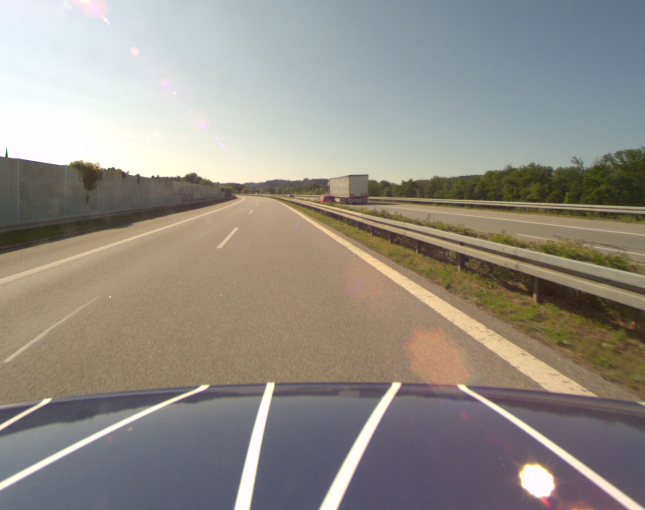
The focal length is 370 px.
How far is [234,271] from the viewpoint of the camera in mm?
7947

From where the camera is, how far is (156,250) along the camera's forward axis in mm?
10982

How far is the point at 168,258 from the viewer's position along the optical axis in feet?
31.2

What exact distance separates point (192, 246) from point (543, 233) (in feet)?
46.0

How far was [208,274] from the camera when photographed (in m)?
7.73

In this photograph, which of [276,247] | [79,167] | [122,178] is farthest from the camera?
[122,178]

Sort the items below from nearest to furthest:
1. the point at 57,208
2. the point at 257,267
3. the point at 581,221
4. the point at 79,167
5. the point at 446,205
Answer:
the point at 257,267 → the point at 57,208 → the point at 79,167 → the point at 581,221 → the point at 446,205

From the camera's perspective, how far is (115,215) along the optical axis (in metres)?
20.3

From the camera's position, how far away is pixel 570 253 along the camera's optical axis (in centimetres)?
1191

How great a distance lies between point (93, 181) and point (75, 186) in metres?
1.93

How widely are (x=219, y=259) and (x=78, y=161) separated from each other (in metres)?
15.9

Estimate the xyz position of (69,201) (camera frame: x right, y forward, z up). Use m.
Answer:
(-13.85, 18.41, 2.83)

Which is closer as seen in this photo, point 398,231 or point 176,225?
point 398,231

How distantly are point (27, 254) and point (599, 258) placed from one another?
16.3m

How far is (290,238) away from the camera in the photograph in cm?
1326

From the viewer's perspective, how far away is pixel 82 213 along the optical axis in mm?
19842

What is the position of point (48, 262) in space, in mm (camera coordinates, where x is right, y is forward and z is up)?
(-7319, 9124, -241)

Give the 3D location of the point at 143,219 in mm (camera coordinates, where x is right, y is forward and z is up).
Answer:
(-12156, 23646, 2319)

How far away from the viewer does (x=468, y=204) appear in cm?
3586

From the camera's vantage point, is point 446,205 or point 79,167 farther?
point 446,205

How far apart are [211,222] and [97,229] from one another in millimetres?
6294

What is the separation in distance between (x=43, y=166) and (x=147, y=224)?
6.26 m
